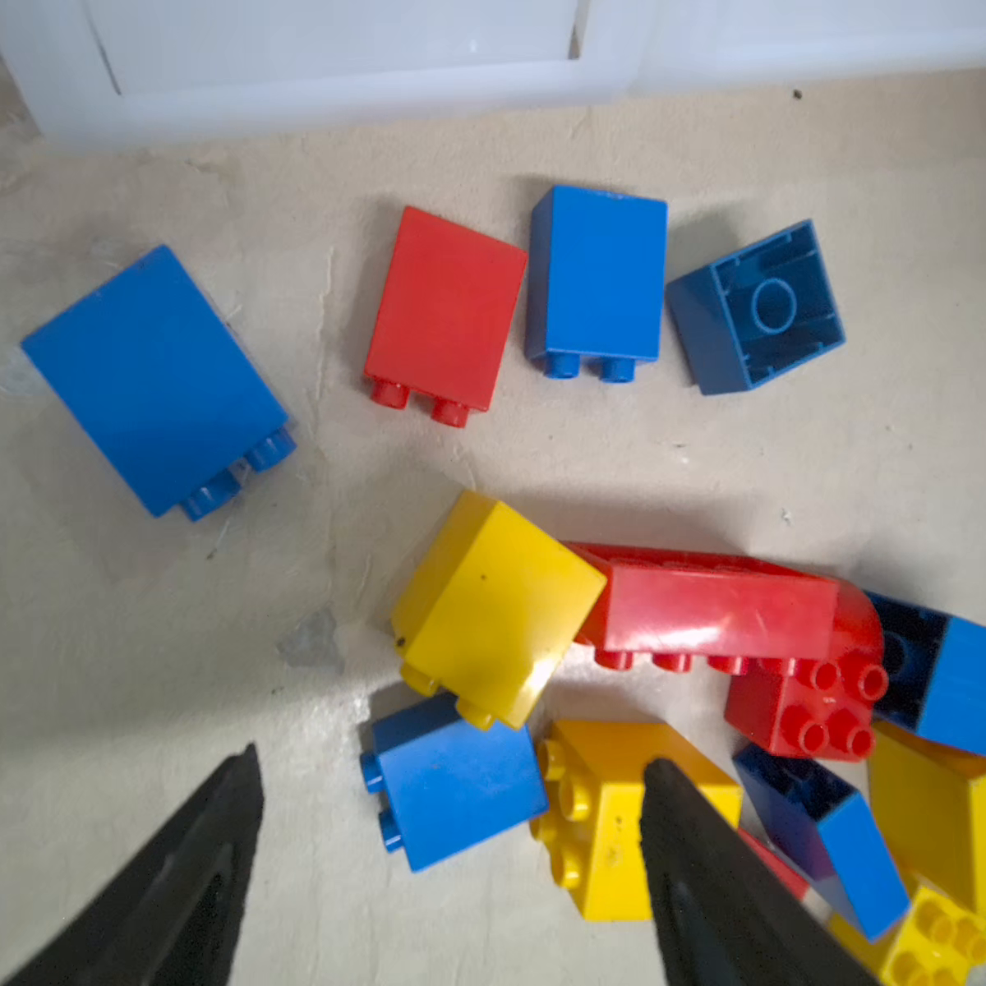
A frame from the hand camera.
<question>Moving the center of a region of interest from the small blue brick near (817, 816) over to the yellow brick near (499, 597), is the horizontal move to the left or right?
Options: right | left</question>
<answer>left</answer>
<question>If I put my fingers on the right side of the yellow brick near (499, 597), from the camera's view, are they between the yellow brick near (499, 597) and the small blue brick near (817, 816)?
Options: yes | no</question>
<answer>yes</answer>
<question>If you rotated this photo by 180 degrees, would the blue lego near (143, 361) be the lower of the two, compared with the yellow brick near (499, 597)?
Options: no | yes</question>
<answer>yes</answer>
